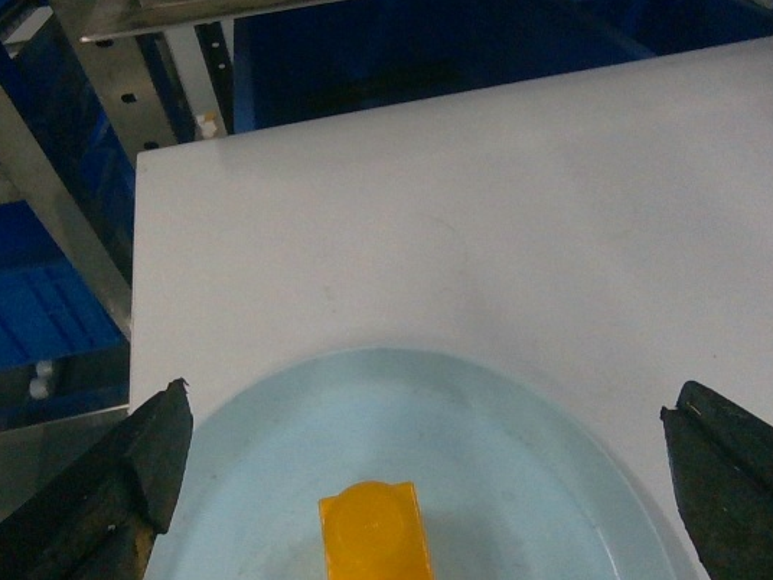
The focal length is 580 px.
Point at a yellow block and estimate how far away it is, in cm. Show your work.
Pixel: (380, 553)
Opposite edges: (326, 556), (427, 545)
Size in the image = sqrt((427 - 326)**2 + (556 - 545)**2) = 102 px
Actual size ~ 2.8 cm
Depth = focal length * actual size / size in the image = 580 * 2.8 / 102 = 15.9 cm
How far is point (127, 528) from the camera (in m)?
0.08
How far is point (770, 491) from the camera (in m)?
0.07
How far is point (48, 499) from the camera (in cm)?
7.2
